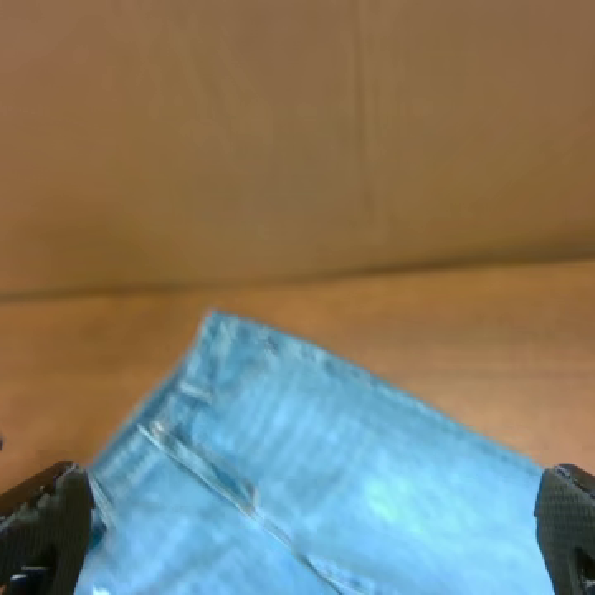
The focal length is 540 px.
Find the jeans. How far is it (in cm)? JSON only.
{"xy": [290, 481], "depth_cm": 61.7}
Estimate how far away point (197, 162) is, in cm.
59.7
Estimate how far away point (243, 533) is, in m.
0.593
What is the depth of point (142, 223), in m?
0.695
